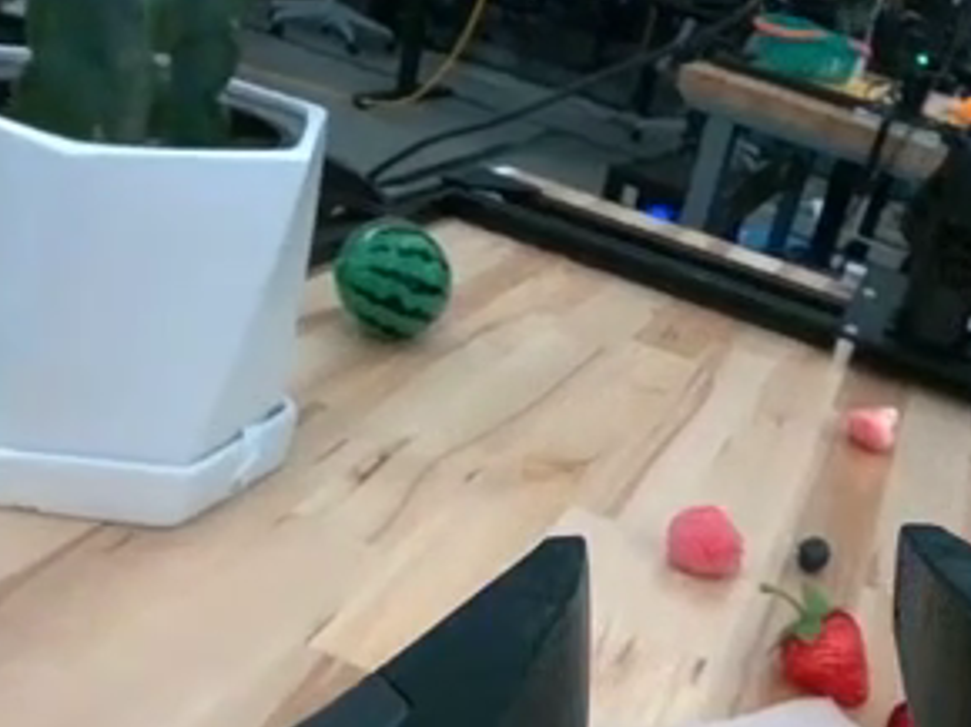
the green ball_width = 0.059 m
camera range to the white pot = 0.340 m
the green ball at 393,262 ↔ the white pot at 108,259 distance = 0.235 m
